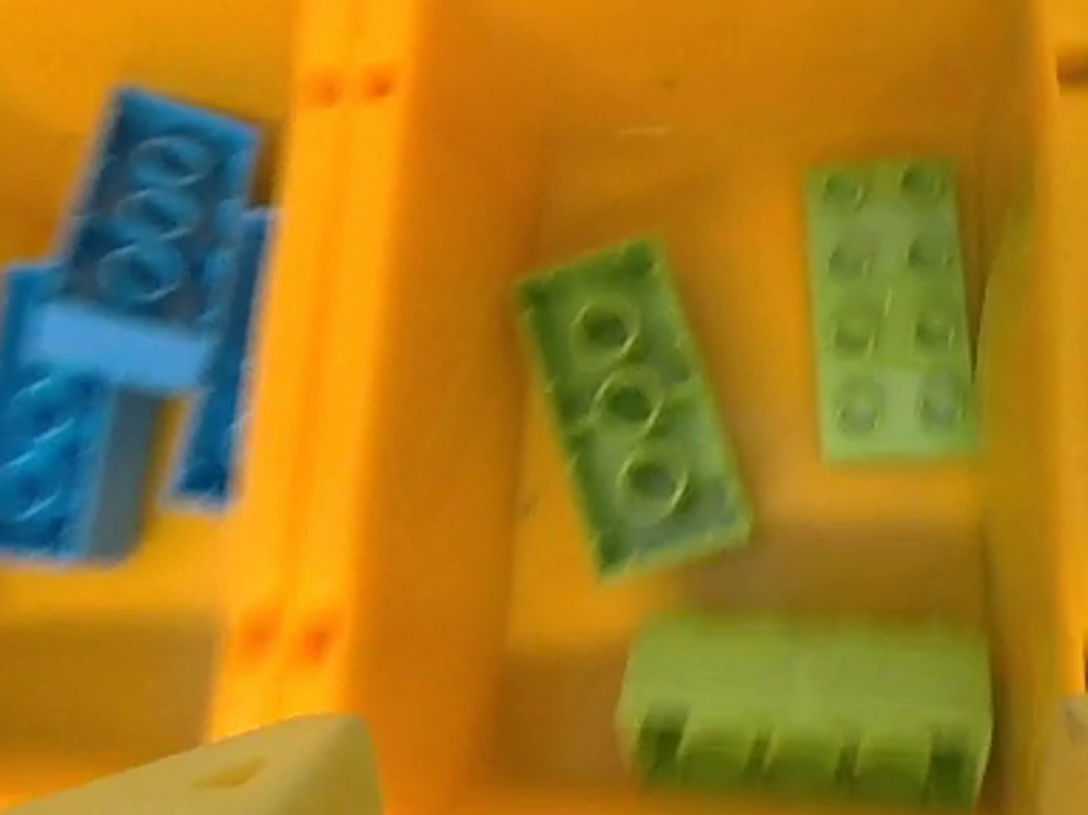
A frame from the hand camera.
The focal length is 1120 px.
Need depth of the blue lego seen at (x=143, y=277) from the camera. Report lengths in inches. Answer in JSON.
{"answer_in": 9.0}
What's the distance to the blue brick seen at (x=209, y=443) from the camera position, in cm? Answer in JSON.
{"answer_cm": 22.8}
